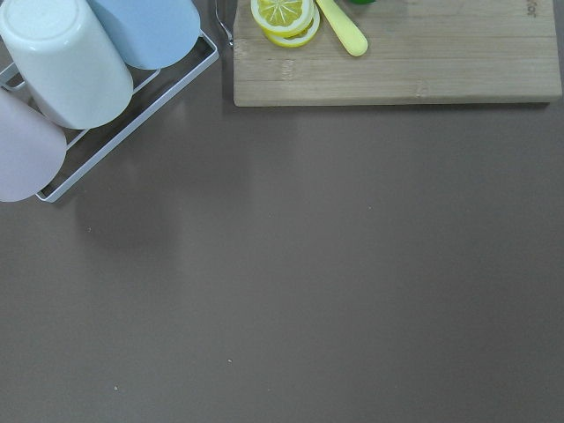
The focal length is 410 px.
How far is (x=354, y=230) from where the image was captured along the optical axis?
40.7 centimetres

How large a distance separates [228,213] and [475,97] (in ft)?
0.893

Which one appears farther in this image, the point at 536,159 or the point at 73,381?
the point at 536,159

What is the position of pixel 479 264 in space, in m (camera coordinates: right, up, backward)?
(0.195, -0.050, -0.405)

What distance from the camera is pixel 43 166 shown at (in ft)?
1.007

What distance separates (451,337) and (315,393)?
14.2 centimetres

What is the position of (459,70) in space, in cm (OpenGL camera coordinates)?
(17.7, 14.4, -41.0)

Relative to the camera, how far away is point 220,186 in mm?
410

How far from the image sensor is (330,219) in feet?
1.338

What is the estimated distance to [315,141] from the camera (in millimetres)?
416

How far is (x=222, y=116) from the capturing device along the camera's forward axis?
418 millimetres

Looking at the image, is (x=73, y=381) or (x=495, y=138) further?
(x=495, y=138)

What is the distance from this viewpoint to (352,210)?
40.9 cm

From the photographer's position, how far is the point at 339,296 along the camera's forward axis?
0.400m

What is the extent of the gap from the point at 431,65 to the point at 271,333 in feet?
1.011

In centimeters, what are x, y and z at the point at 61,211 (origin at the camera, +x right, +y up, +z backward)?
(-21.9, 0.2, -40.6)

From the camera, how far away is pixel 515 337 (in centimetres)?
39.8

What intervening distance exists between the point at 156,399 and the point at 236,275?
13.8 centimetres

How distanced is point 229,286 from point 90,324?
0.453ft

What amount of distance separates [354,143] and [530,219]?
0.192 meters
